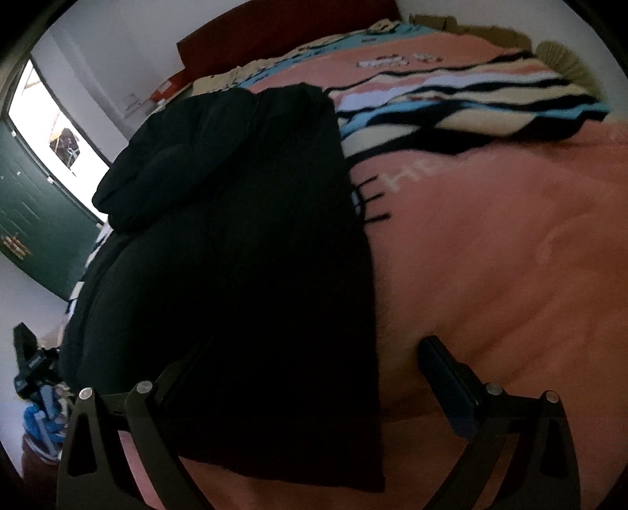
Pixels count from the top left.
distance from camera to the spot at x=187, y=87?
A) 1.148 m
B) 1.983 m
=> A) 1.148 m
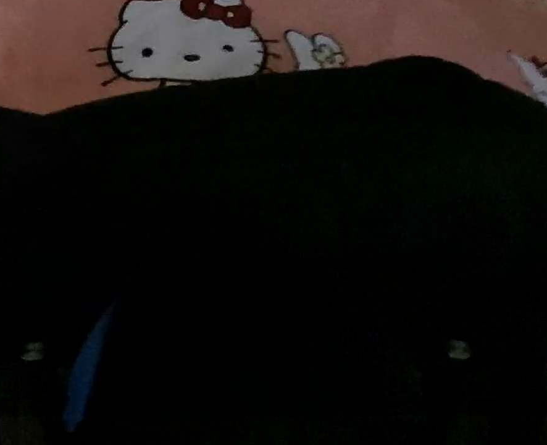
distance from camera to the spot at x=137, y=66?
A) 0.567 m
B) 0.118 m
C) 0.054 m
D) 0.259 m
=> D) 0.259 m
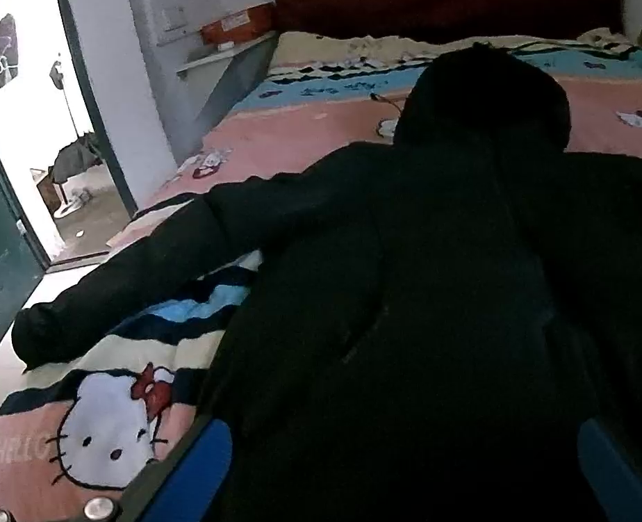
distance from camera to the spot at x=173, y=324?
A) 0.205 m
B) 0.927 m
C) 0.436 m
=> C) 0.436 m
